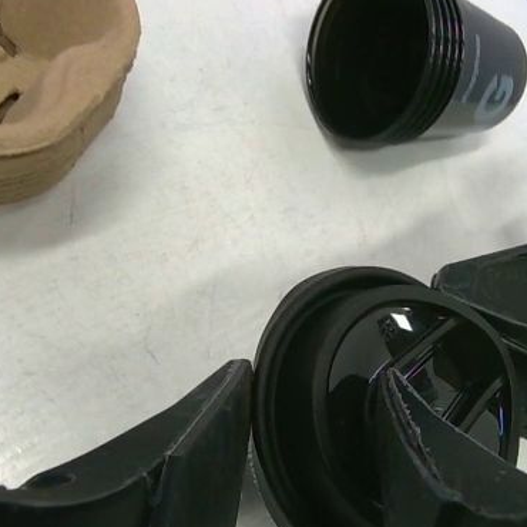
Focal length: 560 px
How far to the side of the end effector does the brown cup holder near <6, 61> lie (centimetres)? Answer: left by 11.8 cm
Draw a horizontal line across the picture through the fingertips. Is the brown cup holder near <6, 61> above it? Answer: yes
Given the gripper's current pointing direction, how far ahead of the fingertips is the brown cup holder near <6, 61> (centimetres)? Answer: approx. 12.0 cm
